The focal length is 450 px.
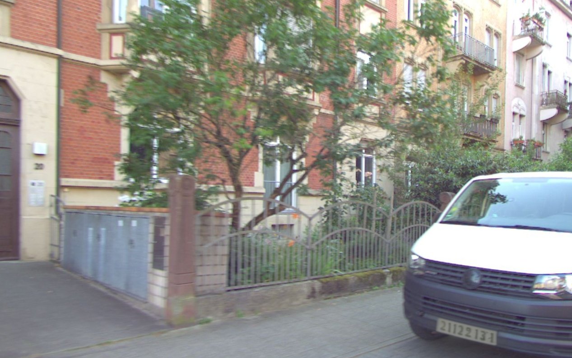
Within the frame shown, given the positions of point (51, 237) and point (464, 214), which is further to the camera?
point (51, 237)

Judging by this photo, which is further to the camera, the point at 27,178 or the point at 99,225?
the point at 27,178

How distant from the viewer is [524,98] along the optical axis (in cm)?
2778

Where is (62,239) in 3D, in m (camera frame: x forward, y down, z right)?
(8.92, 1.17, -4.47)

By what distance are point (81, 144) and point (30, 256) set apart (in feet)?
8.67

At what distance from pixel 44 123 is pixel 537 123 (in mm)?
28437

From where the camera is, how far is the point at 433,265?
4425 mm

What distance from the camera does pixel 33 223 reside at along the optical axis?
953 centimetres

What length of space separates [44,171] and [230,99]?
6613mm

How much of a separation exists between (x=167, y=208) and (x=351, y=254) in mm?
3678

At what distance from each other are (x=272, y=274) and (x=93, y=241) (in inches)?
130

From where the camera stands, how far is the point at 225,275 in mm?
6560

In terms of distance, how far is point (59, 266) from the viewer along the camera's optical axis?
875 centimetres

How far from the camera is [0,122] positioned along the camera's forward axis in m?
9.43

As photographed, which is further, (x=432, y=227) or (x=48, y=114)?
(x=48, y=114)

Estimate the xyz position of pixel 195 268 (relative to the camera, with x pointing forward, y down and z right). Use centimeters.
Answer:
(534, 104, -109)

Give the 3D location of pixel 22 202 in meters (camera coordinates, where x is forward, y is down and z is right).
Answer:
(9.50, 0.48, -5.60)

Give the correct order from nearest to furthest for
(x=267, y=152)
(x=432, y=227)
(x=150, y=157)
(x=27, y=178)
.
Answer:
(x=432, y=227)
(x=150, y=157)
(x=267, y=152)
(x=27, y=178)

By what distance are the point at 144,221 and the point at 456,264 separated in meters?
4.04

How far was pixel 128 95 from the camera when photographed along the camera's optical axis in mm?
5388

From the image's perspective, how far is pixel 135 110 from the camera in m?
5.97

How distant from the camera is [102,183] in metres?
10.6

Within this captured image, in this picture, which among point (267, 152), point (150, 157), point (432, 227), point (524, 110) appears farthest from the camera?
point (524, 110)
